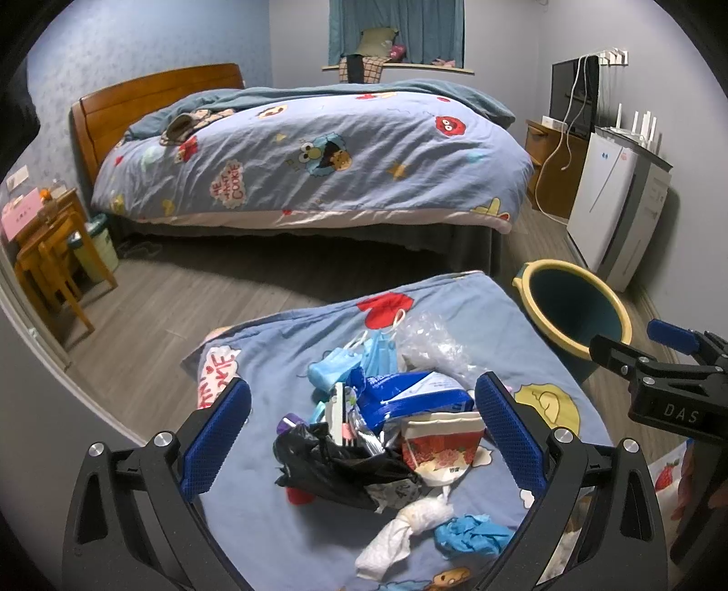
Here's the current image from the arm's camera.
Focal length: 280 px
Question: From the camera, how far is the black plastic bag @ (337, 459) (m)? Roughly is fine. Answer in JSON.
Answer: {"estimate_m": 0.21}

Question: Depth ordering question: the bed @ (319, 155) in front of the red-and-white paper cup @ (442, 448) relative to the camera? Answer in JSON.
Answer: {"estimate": false}

Question: How far from the camera would you say the white tissue @ (405, 528) is (m)? Roughly is fine. Answer in JSON.
Answer: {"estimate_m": 0.19}

Question: Estimate the distance between the camera and the blue wrapper @ (410, 396). Use m. Roughly is fine. Answer in JSON.
Answer: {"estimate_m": 0.25}

Question: Distance from the bed @ (319, 155) to the surface at (342, 208) (m)? Roughly is fine. Answer in JSON.
Answer: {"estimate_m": 0.16}

Question: Please tell me the depth of the surface at (465, 479) as seen from the camera. Use m. Roughly is fine. Answer in JSON.
Answer: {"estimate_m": 0.25}

Question: Measure the straight-line distance from the blue wrapper @ (410, 396) to the white tissue @ (405, 528). Use m. Roughly is fine. Answer in JSON.
Answer: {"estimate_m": 0.13}

Question: Is the surface at (348, 487) more in the foreground than the surface at (393, 212)? Answer in JSON.
Answer: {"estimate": true}

